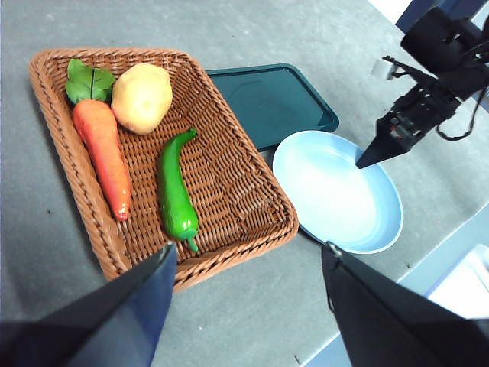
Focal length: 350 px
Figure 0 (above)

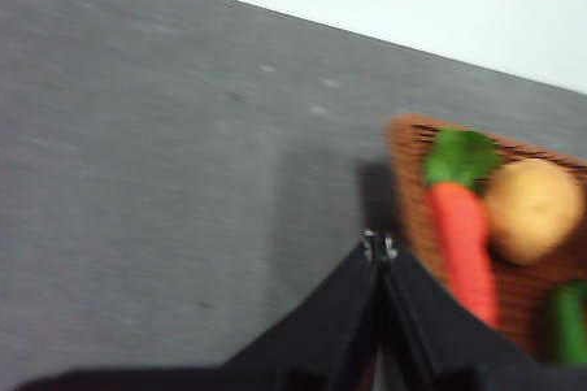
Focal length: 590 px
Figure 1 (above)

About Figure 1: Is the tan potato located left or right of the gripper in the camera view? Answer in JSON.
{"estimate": "right"}
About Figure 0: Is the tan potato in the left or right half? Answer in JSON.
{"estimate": "left"}
